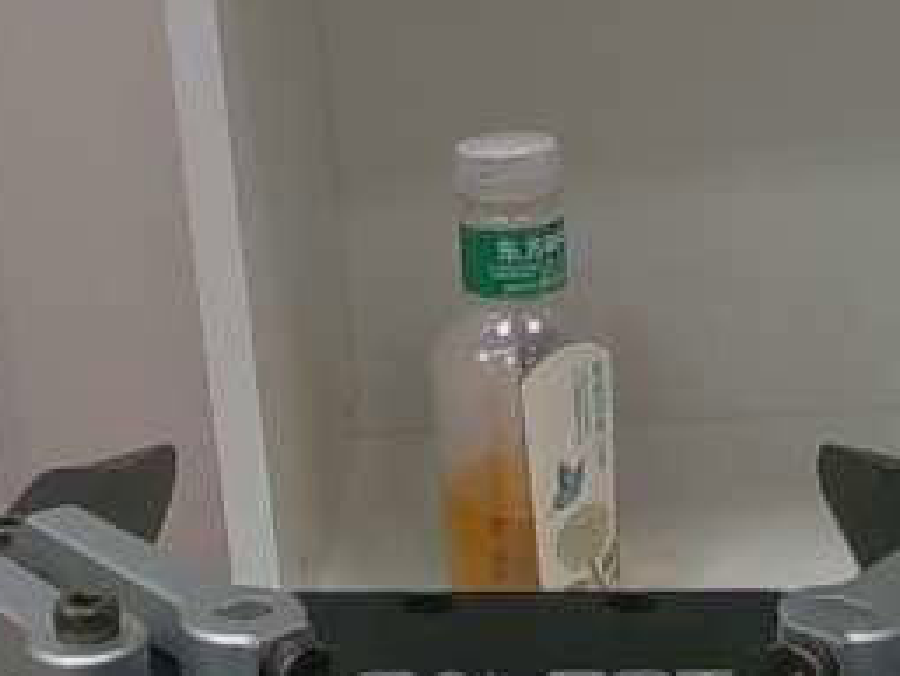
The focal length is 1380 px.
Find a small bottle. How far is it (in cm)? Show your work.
Position in the image: (520, 390)
Endpoints: (431, 365), (606, 358)
Size in the image = sqrt((606 - 431)^2 + (365 - 358)^2) = 175 px
Physical size ≈ 6.8 cm
Depth = focal length * physical size / size in the image = 1380 * 6.8 / 175 = 53.6 cm
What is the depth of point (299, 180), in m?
0.627
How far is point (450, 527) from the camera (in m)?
0.556
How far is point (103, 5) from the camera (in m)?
0.729
